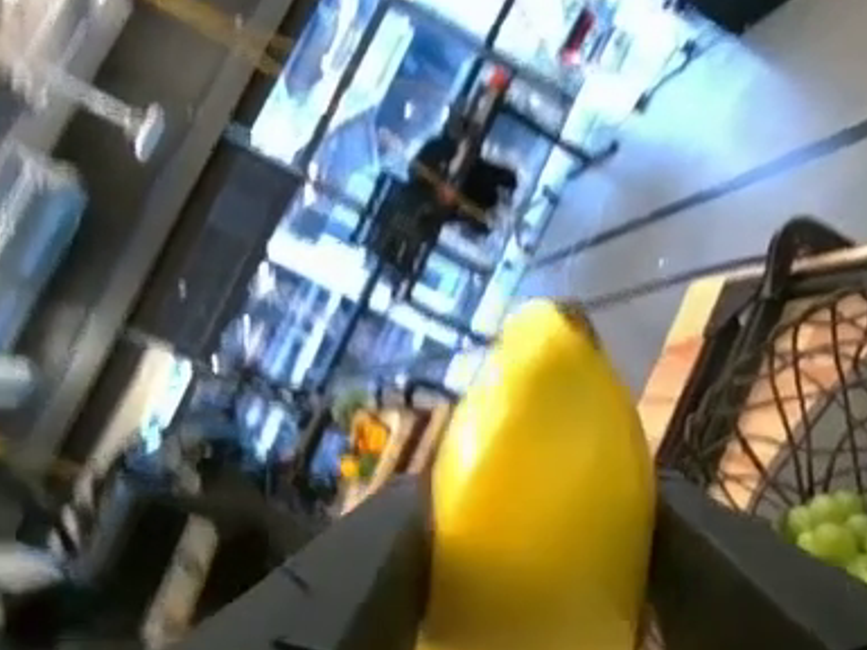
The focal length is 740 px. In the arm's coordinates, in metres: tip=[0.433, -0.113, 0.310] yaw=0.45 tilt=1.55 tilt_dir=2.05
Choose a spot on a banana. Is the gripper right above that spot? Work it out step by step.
Banana: pixel (538, 477)
Going straight down, the gripper lands: right of the picture
Offset right in the picture: about 0.012 m, after correcting for the viewing angle (in raw pixels, the point is left of the landing spot)
Offset up in the picture: about -0.015 m
Picture right, in the arm's axes = (cos(yaw), sin(yaw)) = (cos(0.45), sin(0.45)) = (0.900, 0.435)
Picture up, in the arm's axes = (-sin(yaw), cos(yaw)) = (-0.435, 0.900)
Move = offset right * picture right + offset up * picture up = 0.012 * (0.900, 0.435) + (-0.015) * (-0.435, 0.900) = (0.017, -0.008) m
Target = tip + move = (0.433, -0.113) + (0.017, -0.008) = (0.450, -0.121) m
Distance to move = sqrt(0.017^2 + (-0.008)^2) = 0.019 m
Lined up (within 0.02 m)? 0.019 < 0.02, so yes
